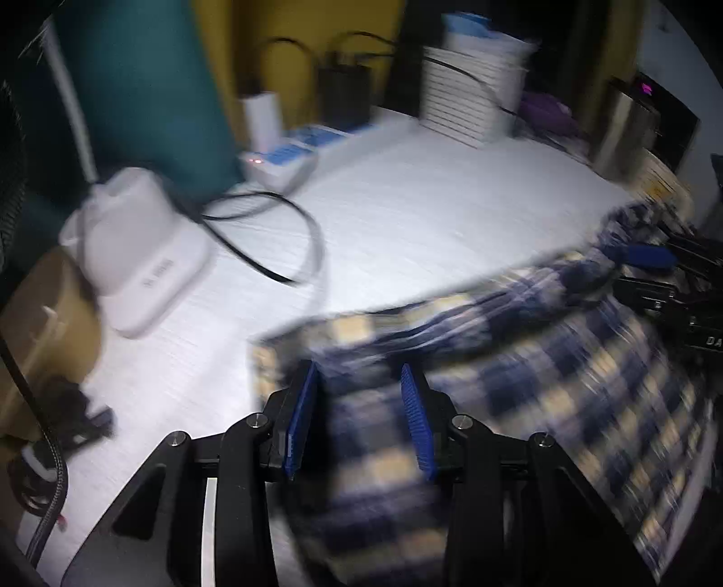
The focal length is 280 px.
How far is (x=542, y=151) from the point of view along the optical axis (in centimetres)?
29.0

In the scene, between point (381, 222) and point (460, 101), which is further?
point (460, 101)

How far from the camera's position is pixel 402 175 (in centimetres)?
24.1

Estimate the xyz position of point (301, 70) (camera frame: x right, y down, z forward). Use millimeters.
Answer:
(-53, -214, 192)

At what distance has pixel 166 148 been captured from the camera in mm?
147

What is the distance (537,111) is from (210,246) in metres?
0.466

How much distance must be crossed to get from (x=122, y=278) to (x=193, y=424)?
0.126m

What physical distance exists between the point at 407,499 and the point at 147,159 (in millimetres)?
269

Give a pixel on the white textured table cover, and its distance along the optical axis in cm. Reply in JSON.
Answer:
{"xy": [407, 217], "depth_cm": 21.0}

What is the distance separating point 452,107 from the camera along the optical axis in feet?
0.826

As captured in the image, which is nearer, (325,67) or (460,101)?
(325,67)

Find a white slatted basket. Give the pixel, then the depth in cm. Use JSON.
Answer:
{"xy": [470, 104], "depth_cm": 23.3}

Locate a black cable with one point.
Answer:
(259, 267)

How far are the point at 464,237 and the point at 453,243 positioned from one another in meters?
0.013

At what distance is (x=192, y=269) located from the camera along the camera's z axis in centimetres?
17.4

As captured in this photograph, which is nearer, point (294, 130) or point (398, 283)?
point (398, 283)

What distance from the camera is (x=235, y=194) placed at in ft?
0.745

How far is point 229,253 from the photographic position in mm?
192

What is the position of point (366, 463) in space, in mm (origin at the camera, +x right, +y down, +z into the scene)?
(4, 75, 109)

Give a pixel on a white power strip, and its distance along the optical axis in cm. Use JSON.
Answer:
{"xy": [289, 158], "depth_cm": 21.8}

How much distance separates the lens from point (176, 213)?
0.653ft
